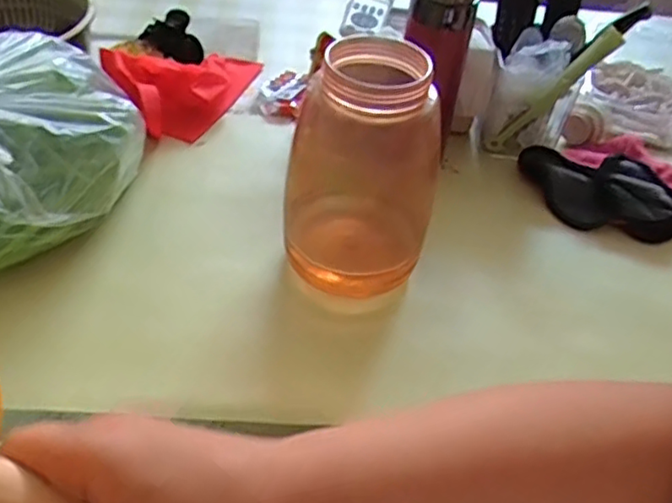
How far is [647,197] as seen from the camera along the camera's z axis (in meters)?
0.676

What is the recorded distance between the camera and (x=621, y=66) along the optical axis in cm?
89.8

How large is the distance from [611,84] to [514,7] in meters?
0.222

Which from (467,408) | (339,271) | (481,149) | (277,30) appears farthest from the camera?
(277,30)

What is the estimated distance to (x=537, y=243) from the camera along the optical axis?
633 mm

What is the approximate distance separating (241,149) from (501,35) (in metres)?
0.317

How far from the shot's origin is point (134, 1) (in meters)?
0.912

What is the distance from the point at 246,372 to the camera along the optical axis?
48.8 centimetres

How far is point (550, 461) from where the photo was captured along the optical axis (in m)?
0.282

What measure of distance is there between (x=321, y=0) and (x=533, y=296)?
60.9 centimetres

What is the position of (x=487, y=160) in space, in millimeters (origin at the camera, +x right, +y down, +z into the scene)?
(172, -103, 720)

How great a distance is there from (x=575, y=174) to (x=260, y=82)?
0.391m

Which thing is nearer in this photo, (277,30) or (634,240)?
(634,240)

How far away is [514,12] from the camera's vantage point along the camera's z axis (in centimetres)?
70.4

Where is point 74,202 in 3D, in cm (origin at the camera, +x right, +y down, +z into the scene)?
(-21.9, -4.1, 53.0)

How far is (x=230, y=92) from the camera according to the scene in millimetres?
752

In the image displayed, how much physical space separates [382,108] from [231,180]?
0.264 m

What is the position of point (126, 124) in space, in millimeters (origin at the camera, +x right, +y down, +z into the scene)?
(-186, -113, 561)

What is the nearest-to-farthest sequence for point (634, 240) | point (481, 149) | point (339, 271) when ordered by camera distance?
point (339, 271)
point (634, 240)
point (481, 149)

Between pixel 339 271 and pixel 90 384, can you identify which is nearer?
pixel 90 384

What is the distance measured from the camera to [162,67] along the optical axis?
2.342 ft

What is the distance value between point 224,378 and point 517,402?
0.249m

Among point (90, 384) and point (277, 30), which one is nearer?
point (90, 384)
